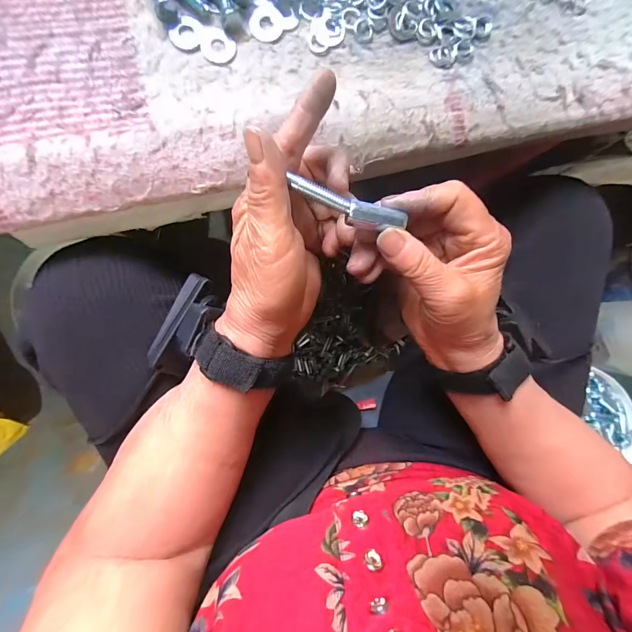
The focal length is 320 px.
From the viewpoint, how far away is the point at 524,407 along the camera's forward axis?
227mm

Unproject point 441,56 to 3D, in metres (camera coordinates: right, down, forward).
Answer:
(0.089, -0.184, 0.228)

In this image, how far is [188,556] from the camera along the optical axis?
0.23 metres

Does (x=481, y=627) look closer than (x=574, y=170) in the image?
Yes

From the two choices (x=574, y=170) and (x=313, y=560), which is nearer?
(x=313, y=560)

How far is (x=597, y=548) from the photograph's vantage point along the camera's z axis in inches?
8.20

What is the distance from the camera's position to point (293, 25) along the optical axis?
0.21 meters

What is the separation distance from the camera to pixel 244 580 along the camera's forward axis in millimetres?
208

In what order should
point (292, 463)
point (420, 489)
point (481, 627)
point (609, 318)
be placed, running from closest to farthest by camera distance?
point (481, 627)
point (420, 489)
point (292, 463)
point (609, 318)

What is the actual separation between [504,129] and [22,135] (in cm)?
31.0

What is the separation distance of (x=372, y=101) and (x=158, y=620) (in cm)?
35.1

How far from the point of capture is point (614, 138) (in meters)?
0.44

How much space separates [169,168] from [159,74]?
6.0 cm

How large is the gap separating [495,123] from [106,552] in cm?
38.4

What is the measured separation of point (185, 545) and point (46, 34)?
331mm

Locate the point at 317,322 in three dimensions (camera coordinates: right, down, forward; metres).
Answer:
(0.004, 0.013, 0.640)

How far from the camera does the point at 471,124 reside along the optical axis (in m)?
0.23

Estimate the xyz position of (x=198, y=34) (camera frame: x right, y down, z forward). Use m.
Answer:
(-0.075, -0.178, 0.204)

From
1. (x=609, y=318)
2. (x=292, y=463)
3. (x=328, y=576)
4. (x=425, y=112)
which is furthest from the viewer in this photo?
(x=609, y=318)

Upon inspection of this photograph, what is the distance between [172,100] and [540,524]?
372 mm

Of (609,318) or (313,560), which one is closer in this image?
(313,560)

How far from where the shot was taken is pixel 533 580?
16.8 centimetres

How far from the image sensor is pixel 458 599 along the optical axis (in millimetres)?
178
